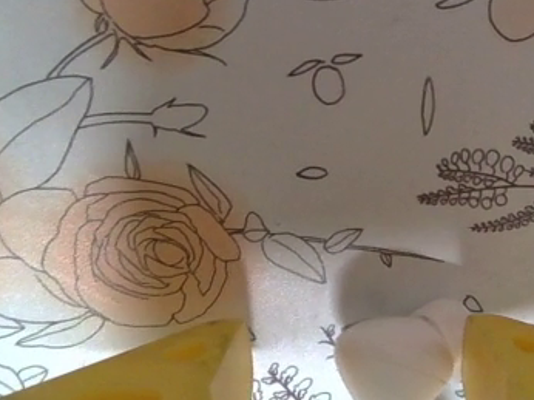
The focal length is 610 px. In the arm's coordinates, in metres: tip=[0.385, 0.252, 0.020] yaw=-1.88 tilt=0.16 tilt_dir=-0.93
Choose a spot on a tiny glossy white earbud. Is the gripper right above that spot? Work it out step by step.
Tiny glossy white earbud: at (398, 362)
Spot straight below the gripper: (355, 330)
Gap right in the image ≈ 0.007 m
Gap up in the image ≈ -0.004 m
Image right, in the arm's axes = (cos(yaw), sin(yaw)) = (cos(-1.88), sin(-1.88)) = (-0.304, -0.953)
Image up, in the arm's axes = (-sin(yaw), cos(yaw)) = (0.953, -0.304)
Move = gap right × image right + gap up × image up = 0.007 × (-0.304, -0.953) + (-0.004) × (0.953, -0.304) = (-0.006, -0.005) m
Target = tip + move = (0.385, 0.252) + (-0.006, -0.005) = (0.379, 0.247) m
Length of the move = √((-0.006)² + (-0.005)²) = 0.008 m
Lined up (within 0.02 m)? 0.008 < 0.02, so yes
